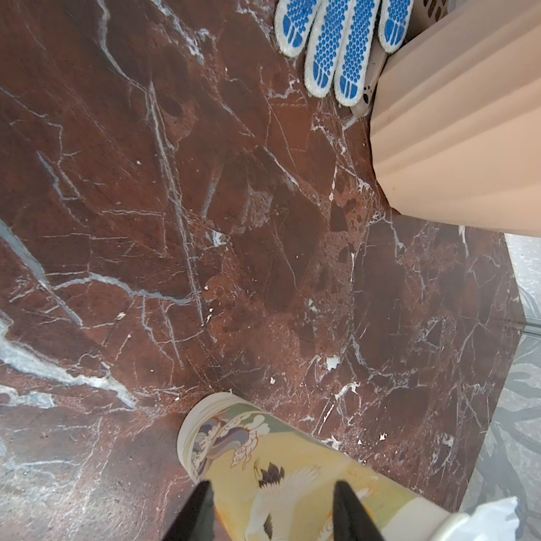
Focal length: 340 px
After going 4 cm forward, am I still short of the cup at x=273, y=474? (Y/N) Y
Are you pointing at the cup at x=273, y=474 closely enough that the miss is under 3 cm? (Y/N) N
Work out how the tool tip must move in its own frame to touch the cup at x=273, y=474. right: 0.1 cm, down: 6.1 cm and forward: 5.6 cm
